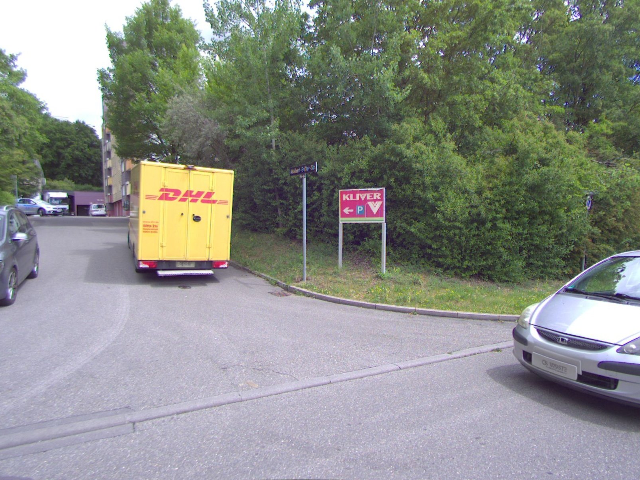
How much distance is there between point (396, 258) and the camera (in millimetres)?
10877

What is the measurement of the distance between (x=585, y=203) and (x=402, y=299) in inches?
329

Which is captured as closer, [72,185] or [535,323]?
[535,323]

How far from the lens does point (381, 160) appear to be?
421 inches

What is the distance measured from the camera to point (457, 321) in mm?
7217

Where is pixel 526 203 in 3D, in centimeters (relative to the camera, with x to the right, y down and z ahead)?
(519, -89, 1018)

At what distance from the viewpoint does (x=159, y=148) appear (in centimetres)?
2339

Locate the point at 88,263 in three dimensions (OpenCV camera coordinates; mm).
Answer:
(-6362, 612, 10525)

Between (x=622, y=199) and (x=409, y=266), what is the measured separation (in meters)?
8.46

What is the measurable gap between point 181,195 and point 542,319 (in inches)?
278

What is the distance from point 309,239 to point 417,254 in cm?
352

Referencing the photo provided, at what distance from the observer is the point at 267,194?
44.0 ft

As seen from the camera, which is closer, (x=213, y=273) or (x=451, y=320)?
(x=451, y=320)

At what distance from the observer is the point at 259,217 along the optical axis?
14.4 meters

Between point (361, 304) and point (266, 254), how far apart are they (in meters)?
4.29

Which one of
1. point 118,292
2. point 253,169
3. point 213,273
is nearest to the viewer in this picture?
point 118,292

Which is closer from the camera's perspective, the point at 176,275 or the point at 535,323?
the point at 535,323

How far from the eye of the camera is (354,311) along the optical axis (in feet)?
24.4

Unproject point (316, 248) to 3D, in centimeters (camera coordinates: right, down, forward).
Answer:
(-12, 24, 1176)

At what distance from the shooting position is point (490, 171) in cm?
1035

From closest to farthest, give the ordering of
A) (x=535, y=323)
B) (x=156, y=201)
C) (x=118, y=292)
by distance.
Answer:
(x=535, y=323) → (x=118, y=292) → (x=156, y=201)

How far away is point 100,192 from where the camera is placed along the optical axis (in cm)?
7158

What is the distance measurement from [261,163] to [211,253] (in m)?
4.89
